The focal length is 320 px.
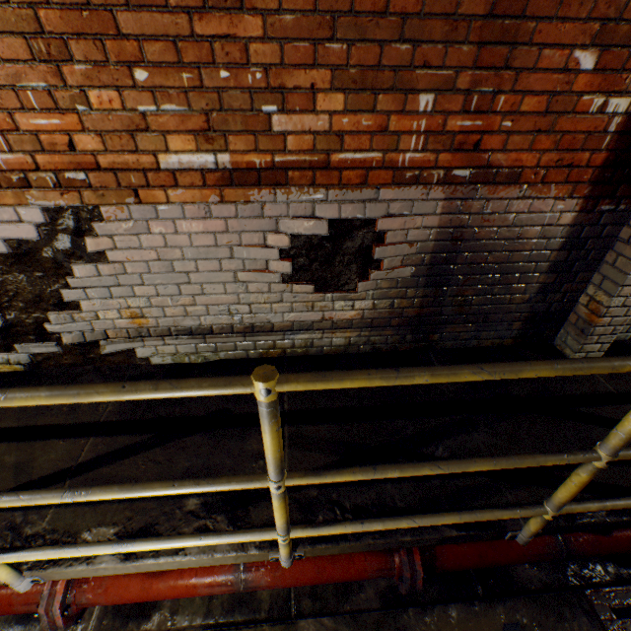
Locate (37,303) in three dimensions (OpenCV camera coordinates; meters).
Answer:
(-1.93, -0.09, 2.20)

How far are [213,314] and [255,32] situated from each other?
65.3 inches

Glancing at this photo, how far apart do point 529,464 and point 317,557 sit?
1.41 meters

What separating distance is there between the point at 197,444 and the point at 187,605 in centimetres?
105

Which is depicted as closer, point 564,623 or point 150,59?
point 150,59

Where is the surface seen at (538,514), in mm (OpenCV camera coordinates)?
(1038, 923, 1466)

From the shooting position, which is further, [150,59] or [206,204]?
[206,204]

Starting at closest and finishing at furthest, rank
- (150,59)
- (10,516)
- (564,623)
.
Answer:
(150,59)
(10,516)
(564,623)

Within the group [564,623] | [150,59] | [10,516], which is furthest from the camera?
[564,623]

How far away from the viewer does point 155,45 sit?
1415 millimetres

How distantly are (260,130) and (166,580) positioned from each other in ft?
8.46

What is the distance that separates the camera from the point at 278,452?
1.00 m

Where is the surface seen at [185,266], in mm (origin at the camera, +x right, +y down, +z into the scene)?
(-873, -329, 2125)

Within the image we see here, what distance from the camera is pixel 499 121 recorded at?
1732 mm

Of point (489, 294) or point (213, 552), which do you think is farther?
point (489, 294)

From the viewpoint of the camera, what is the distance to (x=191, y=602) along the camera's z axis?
2.05m

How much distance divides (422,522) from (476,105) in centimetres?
209

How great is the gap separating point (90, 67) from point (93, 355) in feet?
6.38

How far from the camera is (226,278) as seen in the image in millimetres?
2203

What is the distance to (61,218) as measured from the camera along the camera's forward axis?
1.87 m

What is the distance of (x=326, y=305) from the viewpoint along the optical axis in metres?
2.41

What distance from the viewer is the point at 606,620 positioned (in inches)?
81.0

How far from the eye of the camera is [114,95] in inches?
60.0
